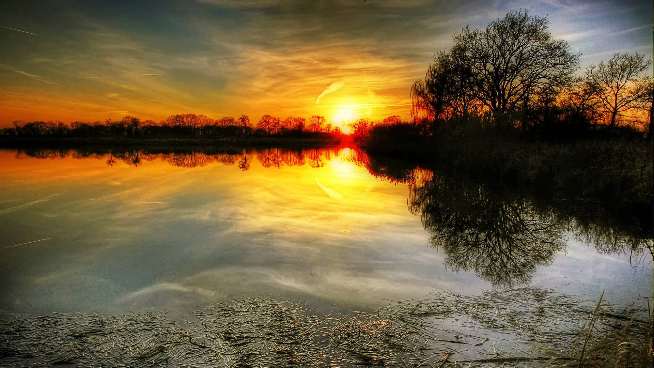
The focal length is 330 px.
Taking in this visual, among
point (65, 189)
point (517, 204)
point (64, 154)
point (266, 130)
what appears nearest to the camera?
point (517, 204)

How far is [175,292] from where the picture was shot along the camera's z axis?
148 inches

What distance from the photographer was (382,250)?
536cm

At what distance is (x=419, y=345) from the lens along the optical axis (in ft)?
9.16

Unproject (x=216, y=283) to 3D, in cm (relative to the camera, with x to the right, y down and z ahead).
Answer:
(-133, 120, 401)

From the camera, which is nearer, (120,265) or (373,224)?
(120,265)

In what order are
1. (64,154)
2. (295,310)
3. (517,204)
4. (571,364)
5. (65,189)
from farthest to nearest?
(64,154) > (65,189) > (517,204) > (295,310) > (571,364)

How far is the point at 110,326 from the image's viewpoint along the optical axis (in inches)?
119

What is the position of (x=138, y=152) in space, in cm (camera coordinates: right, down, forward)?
(-1744, -294, 3062)

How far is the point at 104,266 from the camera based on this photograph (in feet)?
14.7

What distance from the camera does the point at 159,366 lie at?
2492 millimetres

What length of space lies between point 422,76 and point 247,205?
18.2 metres

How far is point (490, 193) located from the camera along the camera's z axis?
33.1 ft

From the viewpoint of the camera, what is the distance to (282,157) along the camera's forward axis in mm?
27125

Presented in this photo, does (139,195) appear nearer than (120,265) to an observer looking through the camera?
No

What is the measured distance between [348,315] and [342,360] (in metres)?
0.72

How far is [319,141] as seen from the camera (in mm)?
65938

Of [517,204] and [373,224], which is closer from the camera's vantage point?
[373,224]

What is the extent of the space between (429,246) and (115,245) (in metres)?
5.11

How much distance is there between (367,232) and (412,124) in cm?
2011

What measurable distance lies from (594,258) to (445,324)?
3597 millimetres

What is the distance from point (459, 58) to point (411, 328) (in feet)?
67.7

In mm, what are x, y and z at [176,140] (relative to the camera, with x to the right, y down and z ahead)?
(-23817, -6894, 52656)
